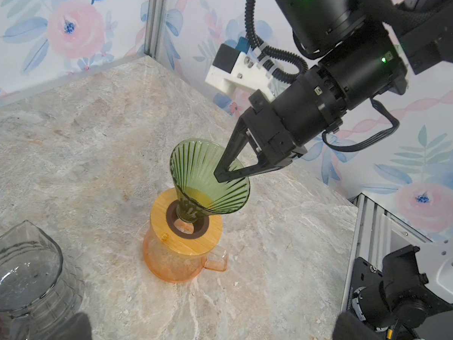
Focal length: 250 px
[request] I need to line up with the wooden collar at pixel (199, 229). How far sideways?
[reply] That's 0.7 in left.
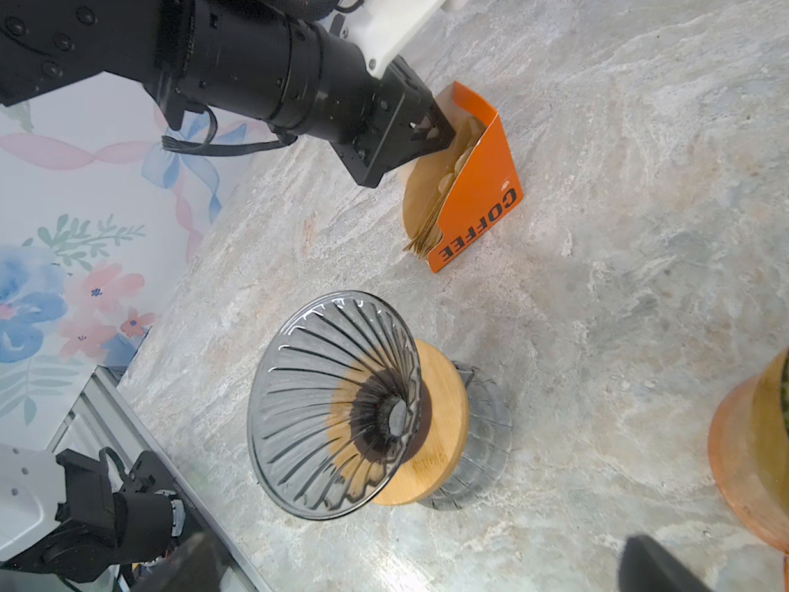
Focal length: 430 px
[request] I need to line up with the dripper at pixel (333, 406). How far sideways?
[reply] That's 2.1 in left.
